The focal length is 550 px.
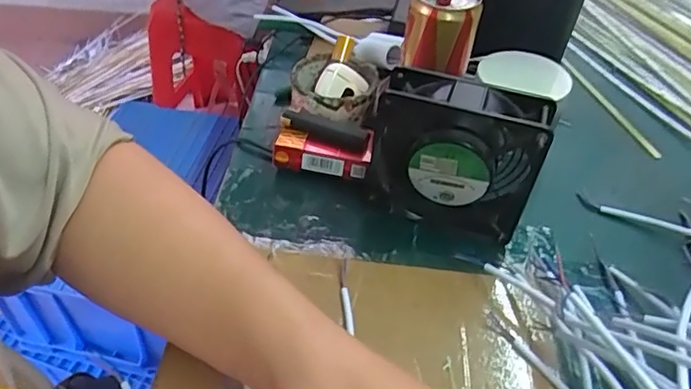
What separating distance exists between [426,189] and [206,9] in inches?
36.43

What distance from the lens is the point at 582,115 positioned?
556mm

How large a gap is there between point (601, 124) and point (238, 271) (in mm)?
412

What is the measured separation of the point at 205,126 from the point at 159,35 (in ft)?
1.47

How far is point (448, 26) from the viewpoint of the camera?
1.424 ft

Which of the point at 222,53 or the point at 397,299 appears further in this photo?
the point at 222,53

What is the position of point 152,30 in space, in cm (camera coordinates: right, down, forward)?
(-46.4, -39.4, 130.1)

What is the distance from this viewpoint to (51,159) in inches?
12.15

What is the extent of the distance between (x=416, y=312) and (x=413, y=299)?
0.43 inches

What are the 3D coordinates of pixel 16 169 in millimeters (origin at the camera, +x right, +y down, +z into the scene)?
(-176, -13, 286)

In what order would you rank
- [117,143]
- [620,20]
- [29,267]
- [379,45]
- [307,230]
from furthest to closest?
[620,20], [379,45], [307,230], [117,143], [29,267]

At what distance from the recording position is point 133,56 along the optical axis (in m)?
1.67

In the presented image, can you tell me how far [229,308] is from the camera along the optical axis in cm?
29.3

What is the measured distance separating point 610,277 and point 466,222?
0.365 feet

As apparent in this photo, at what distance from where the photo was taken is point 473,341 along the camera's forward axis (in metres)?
0.38

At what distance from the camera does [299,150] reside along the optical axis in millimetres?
471

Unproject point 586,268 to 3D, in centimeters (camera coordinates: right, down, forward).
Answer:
(18.6, 5.7, 44.4)

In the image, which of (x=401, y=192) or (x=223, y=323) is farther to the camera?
(x=401, y=192)

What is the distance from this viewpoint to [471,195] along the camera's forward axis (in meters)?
0.42

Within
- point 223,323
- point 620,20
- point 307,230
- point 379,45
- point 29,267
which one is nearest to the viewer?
point 223,323

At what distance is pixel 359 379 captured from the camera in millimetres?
248

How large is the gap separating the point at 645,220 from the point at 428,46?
0.23 m

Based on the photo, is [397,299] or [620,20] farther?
[620,20]
